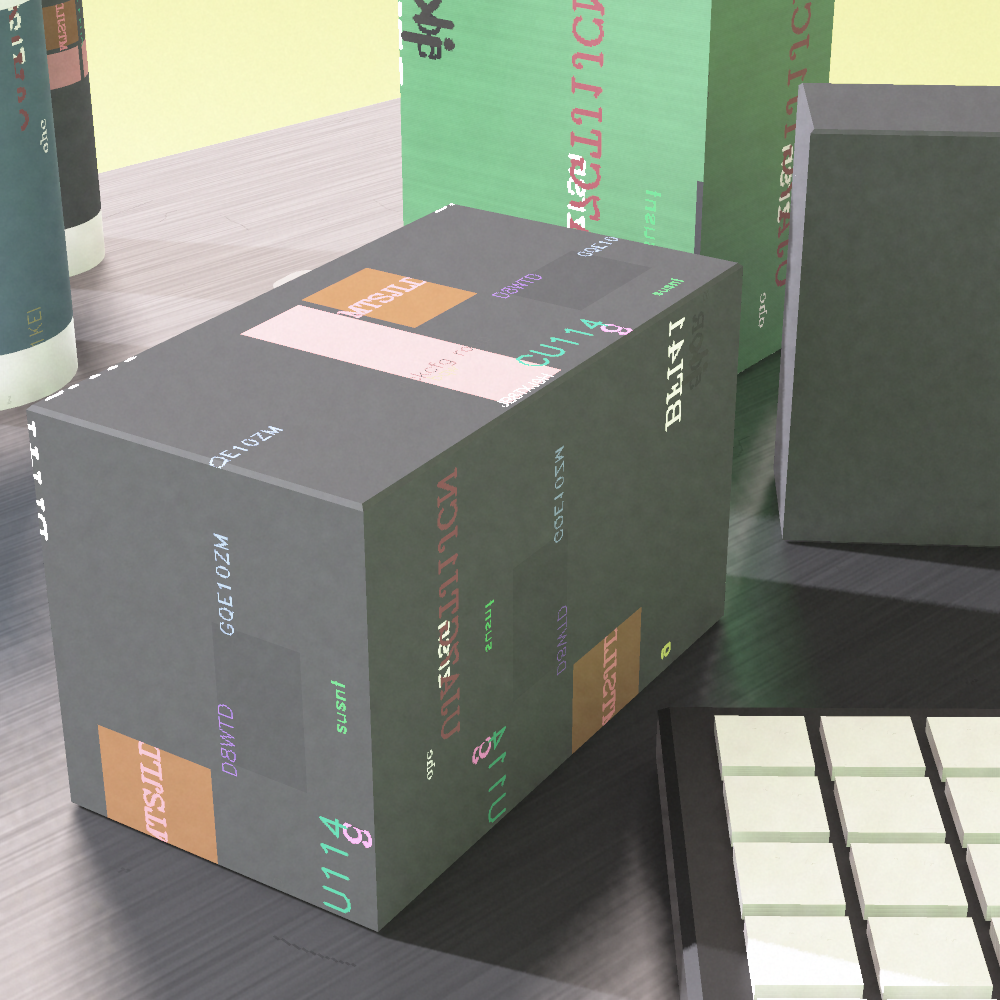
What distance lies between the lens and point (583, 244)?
40.5 centimetres

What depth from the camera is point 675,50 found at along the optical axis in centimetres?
49.6

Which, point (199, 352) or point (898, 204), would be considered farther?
point (898, 204)

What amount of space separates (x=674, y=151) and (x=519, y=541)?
0.625 feet

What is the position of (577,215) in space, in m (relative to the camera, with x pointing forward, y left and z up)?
(0.533, -0.020, 0.074)

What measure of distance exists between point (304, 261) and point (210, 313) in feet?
0.162

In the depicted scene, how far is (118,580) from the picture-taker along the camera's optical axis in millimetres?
339

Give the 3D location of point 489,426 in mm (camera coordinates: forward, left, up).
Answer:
(329, 2, 12)

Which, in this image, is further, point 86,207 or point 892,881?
point 86,207

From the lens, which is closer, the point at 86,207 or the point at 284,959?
the point at 284,959

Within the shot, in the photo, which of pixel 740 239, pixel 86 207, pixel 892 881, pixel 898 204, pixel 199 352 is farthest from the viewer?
pixel 86 207

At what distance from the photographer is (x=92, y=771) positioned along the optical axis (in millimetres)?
364

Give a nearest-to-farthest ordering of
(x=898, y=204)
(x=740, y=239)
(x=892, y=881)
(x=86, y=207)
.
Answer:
(x=892, y=881)
(x=898, y=204)
(x=740, y=239)
(x=86, y=207)

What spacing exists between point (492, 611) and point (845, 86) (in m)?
0.170

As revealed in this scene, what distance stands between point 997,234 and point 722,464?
0.078m

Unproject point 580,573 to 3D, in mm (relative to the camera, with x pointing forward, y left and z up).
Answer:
(369, -15, -13)

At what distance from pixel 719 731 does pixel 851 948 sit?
6.1 centimetres

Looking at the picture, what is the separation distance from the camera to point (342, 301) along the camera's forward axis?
37.7cm

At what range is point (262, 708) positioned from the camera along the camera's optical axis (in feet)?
1.089

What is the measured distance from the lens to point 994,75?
336.1 cm

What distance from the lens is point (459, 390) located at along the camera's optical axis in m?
0.340

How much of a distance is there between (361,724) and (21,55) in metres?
0.248

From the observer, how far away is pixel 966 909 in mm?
318
